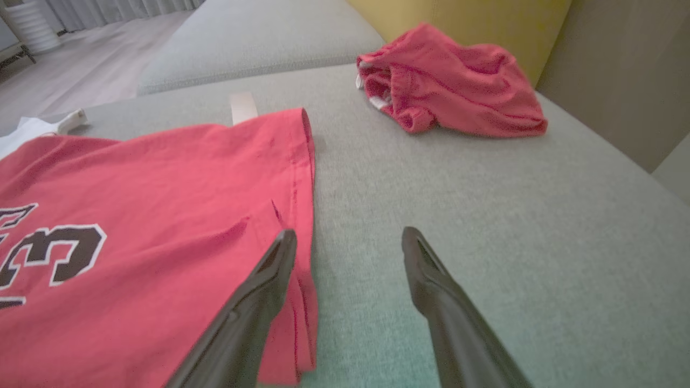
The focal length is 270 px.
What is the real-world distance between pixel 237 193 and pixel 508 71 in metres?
0.240

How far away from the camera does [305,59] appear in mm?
515

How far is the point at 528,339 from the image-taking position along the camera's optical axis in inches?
5.30

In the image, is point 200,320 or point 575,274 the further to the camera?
point 575,274

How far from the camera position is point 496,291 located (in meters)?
0.151

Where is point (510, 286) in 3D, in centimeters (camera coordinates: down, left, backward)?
(4.1, -9.5, -15.2)

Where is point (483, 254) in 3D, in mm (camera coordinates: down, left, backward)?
(25, -86, -166)

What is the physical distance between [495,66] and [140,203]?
0.298 metres

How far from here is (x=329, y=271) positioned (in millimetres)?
162

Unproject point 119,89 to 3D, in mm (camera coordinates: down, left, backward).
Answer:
(-683, 1227, -1392)

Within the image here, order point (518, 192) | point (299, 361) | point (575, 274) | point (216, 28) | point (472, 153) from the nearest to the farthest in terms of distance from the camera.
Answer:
point (299, 361) < point (575, 274) < point (518, 192) < point (472, 153) < point (216, 28)

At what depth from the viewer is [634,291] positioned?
0.146 metres

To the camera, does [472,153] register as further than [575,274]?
Yes

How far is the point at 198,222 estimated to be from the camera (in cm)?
17.4

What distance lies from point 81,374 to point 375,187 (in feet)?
0.628

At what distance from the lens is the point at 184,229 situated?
171 mm

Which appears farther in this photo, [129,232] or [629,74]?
[629,74]

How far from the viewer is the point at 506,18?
464mm

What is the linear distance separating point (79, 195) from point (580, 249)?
35.2 cm

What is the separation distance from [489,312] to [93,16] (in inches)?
170.81

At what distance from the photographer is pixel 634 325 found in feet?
0.442

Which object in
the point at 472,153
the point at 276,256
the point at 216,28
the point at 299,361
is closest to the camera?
the point at 276,256

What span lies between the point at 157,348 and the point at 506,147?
0.922ft
